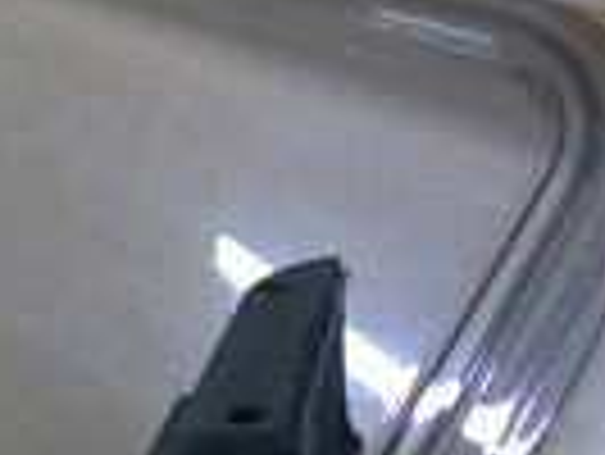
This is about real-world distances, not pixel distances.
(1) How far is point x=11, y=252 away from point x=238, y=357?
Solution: approx 9.3 cm
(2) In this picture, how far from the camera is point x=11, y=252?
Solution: 16.7 cm or so.
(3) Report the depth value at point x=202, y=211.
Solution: It's roughly 15.7 cm from the lens.
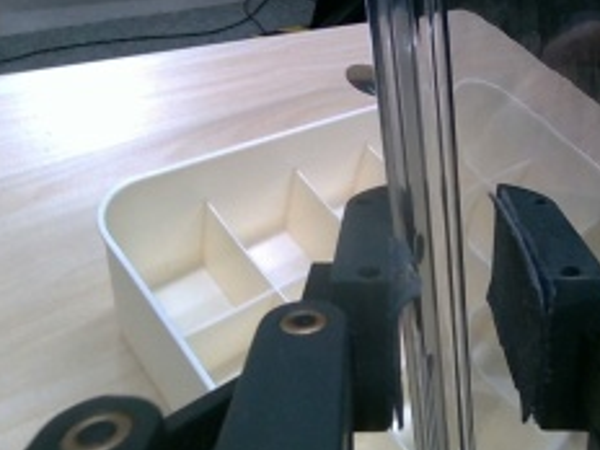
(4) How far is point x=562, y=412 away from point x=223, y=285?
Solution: approx 25.1 cm
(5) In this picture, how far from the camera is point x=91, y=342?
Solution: 29.3 cm or so.
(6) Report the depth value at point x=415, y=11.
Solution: It's roughly 7.6 cm from the lens.
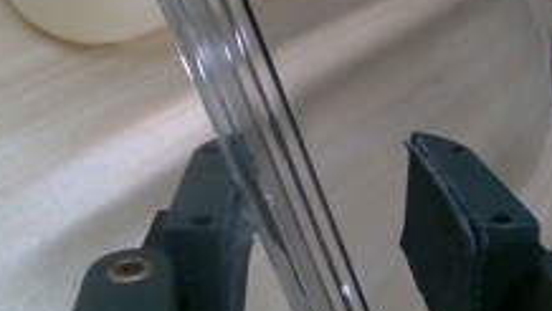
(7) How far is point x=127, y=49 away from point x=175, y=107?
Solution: approx 2.6 cm
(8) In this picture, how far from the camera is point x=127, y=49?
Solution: 18.4 cm or so.
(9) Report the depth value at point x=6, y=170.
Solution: It's roughly 14.8 cm from the lens.
